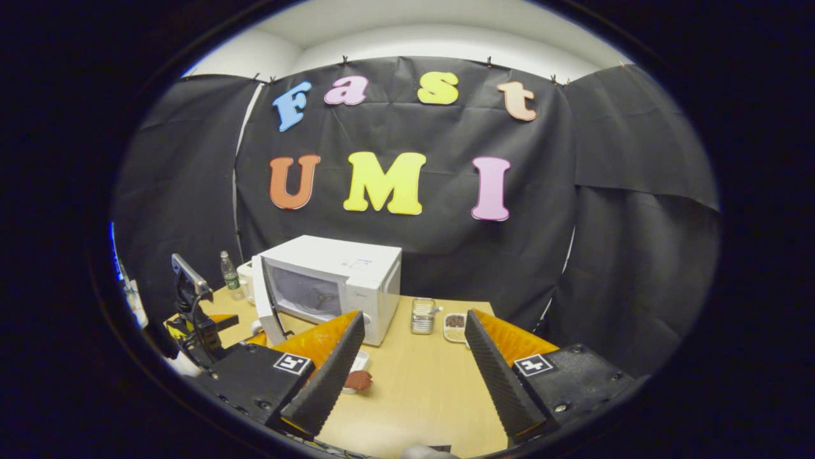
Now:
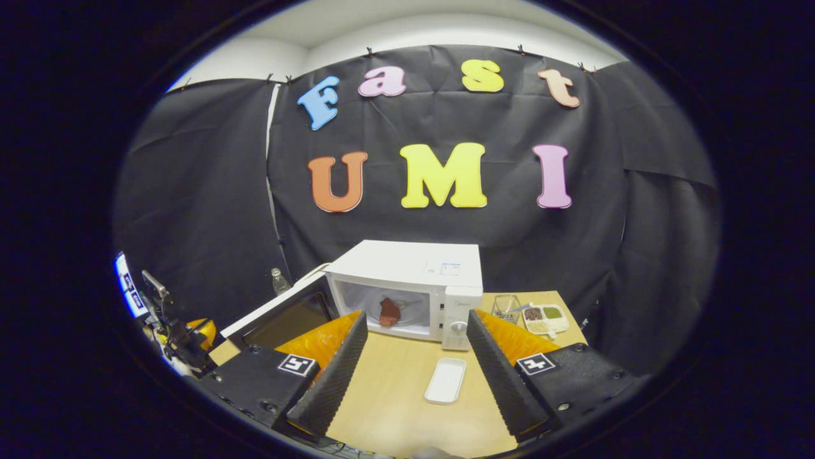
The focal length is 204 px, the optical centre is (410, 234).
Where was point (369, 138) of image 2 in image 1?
[324, 143]
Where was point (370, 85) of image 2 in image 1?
[336, 93]
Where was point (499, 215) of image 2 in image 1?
[433, 223]
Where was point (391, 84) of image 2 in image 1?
[353, 93]
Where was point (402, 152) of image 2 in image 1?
[350, 158]
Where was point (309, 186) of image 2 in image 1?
[267, 183]
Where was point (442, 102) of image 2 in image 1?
[394, 113]
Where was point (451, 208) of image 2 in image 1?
[388, 214]
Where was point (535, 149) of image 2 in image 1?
[475, 161]
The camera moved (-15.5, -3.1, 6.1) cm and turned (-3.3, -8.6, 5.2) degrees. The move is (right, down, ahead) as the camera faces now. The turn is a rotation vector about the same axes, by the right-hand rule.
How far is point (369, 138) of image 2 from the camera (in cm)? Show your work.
Match in image 1: (324, 143)
Lens distortion: too large to triangulate
Depth ~ 82.7 cm
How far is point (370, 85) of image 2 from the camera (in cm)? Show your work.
Match in image 1: (336, 93)
Lens distortion: too large to triangulate
Depth ~ 72.1 cm
